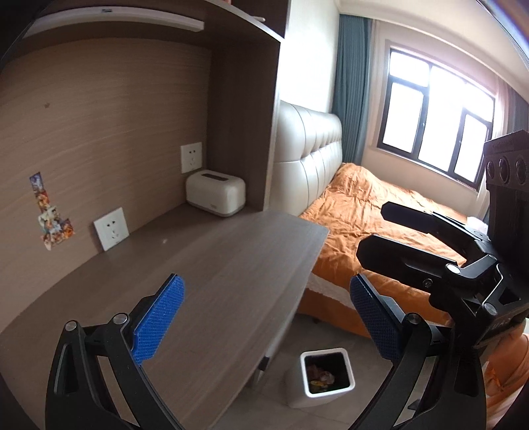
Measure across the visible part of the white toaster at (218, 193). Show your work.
Physical size ≈ 18.6 cm
Opposite edges: (185, 185), (245, 200)
Size in pixels = √((245 − 185)² + (200 − 185)²) = 62 px
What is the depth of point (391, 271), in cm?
8.1
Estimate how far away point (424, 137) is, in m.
1.761
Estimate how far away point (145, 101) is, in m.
0.358
